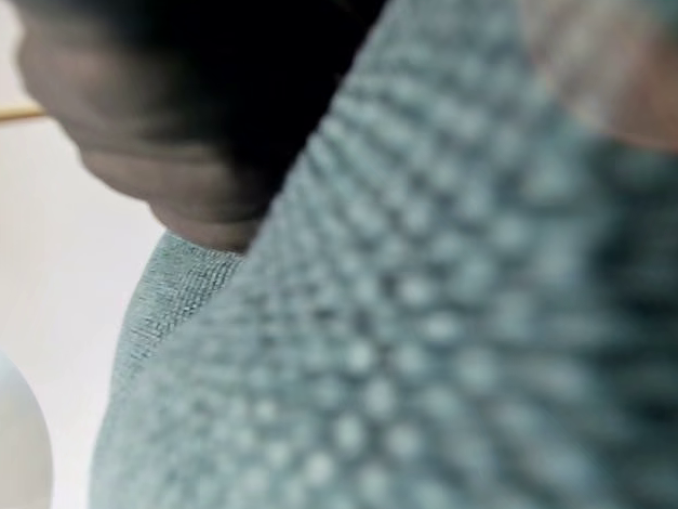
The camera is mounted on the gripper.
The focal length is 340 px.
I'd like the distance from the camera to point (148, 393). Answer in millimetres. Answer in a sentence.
The distance from the camera to point (148, 393) is 50 millimetres.
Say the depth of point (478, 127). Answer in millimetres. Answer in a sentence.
From the lens, point (478, 127) is about 67 millimetres away.
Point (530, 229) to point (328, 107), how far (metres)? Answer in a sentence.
distance from point (530, 229) to point (328, 107) is roughly 0.047 metres
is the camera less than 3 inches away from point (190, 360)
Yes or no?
yes
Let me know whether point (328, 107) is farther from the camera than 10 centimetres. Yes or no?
no
